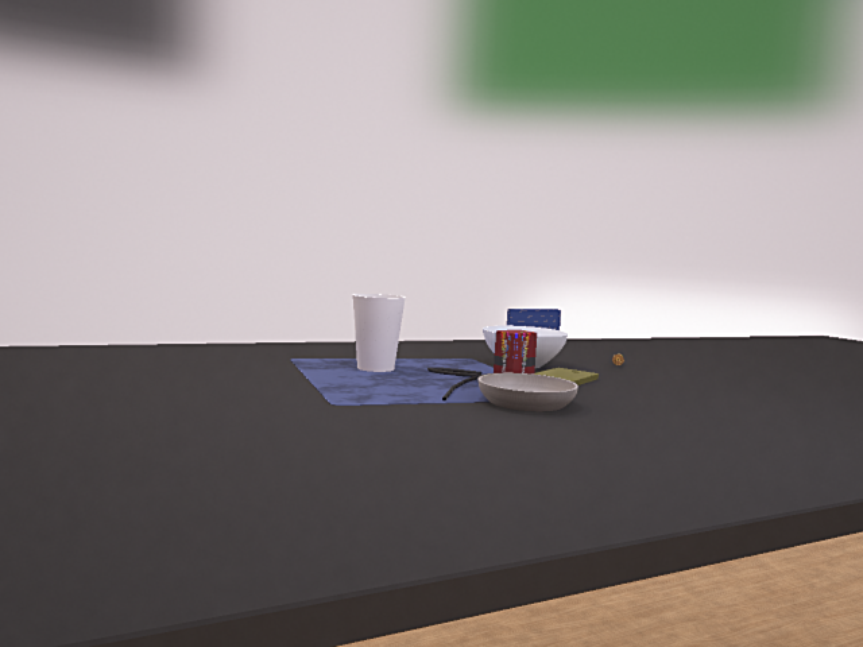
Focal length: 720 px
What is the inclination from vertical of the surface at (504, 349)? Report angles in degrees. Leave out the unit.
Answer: 0
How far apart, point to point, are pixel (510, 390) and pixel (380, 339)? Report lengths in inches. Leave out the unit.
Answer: 10
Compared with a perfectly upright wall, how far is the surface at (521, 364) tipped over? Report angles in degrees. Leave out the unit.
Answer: 0
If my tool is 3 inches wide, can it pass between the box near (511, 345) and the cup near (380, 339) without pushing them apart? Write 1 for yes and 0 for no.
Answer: 1
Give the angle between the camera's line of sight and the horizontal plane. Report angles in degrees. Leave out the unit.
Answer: 6
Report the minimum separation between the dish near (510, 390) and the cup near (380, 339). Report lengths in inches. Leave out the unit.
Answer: 7
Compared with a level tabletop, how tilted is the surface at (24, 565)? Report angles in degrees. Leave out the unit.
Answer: 0
